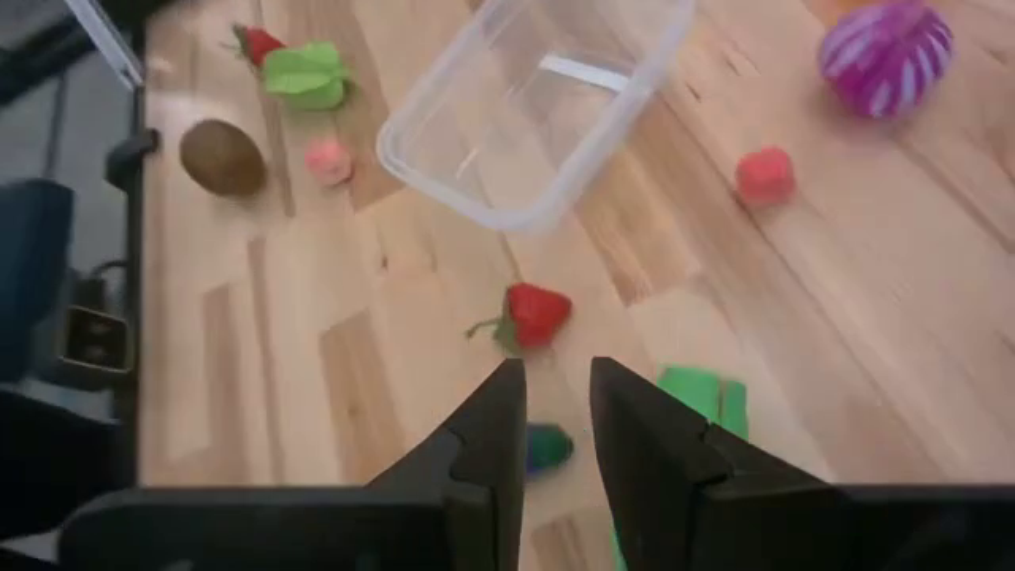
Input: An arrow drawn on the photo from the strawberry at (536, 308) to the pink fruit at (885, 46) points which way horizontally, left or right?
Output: right
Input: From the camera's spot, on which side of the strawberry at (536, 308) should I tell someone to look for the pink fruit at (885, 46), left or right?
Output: right
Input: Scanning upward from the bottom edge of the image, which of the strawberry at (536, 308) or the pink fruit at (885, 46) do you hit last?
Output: the pink fruit
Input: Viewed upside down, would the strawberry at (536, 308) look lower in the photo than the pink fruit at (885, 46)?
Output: no
